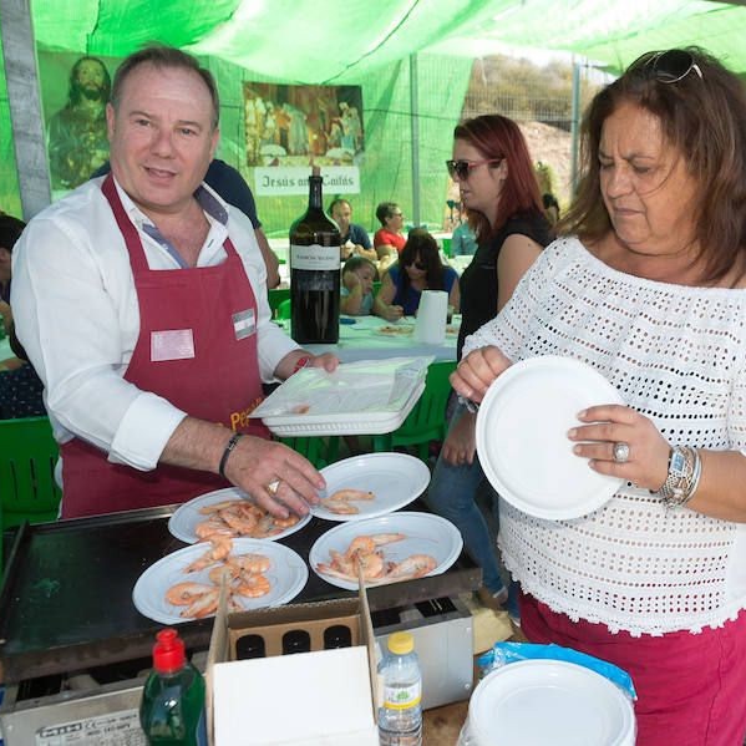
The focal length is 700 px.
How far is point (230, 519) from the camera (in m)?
1.546
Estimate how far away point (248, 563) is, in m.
1.337
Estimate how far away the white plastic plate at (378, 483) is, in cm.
179.7
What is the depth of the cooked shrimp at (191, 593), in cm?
123.4
